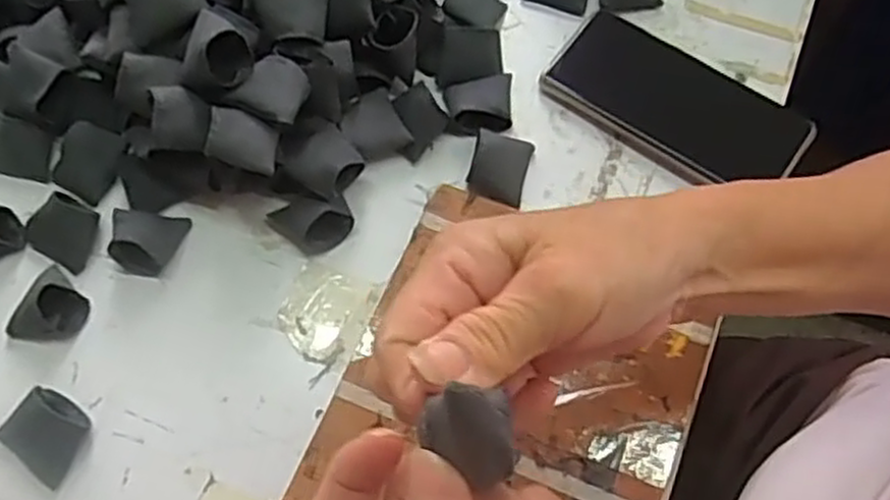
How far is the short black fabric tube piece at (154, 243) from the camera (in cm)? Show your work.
Endpoints: (111, 230), (190, 230)
Physical span ~ 4.5 cm
Apparent span = 190 - 111 = 79 px
Focal length ~ 780 px
Distance = focal length * physical span / apparent span = 780 * 4.5 / 79 = 44.4 cm
